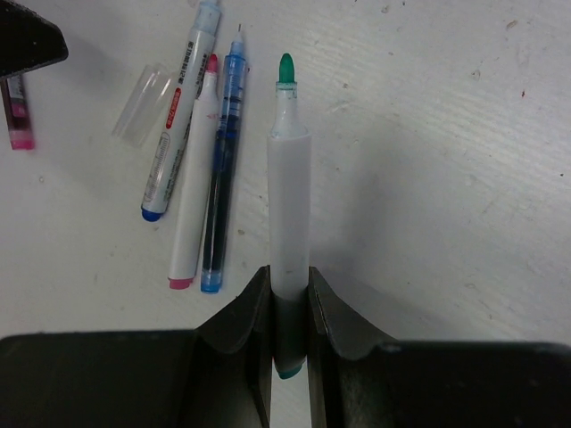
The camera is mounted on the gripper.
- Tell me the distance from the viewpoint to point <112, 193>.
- About 19.0 centimetres.
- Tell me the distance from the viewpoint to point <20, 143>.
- About 20.0 centimetres.
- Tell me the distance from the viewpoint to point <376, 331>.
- About 8.3 centimetres.
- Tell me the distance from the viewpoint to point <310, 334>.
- About 11.2 centimetres.
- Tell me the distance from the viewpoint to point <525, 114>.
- About 12.3 centimetres.
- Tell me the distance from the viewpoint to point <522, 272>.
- About 13.1 centimetres.
